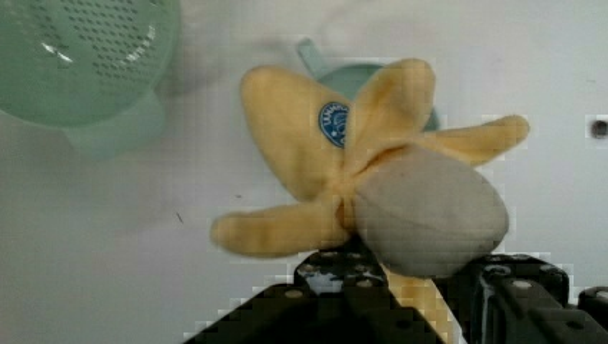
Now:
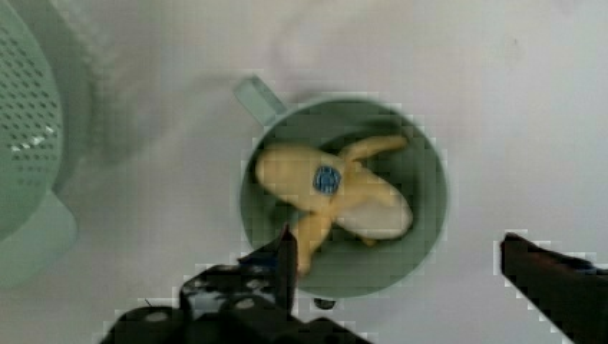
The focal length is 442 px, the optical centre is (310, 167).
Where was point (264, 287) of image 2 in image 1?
on the gripper
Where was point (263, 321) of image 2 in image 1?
on the gripper
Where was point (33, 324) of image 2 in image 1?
[55, 274]
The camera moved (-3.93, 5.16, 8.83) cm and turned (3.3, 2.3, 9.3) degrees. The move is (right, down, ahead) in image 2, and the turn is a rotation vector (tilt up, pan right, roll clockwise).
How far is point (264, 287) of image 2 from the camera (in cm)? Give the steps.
In image 1: it moves with the camera, so can't triangulate
Depth ≈ 11.3 cm
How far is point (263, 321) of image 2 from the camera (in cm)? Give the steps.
In image 1: it moves with the camera, so can't triangulate
Depth ≈ 9.3 cm
